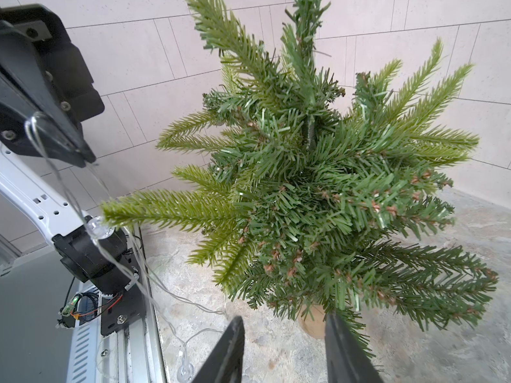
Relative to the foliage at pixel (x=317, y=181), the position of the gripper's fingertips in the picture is lower.
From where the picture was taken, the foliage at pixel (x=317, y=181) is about 0.17 metres away.
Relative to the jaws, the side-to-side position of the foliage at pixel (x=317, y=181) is 0.02 metres right.
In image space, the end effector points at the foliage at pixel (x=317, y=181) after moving up.
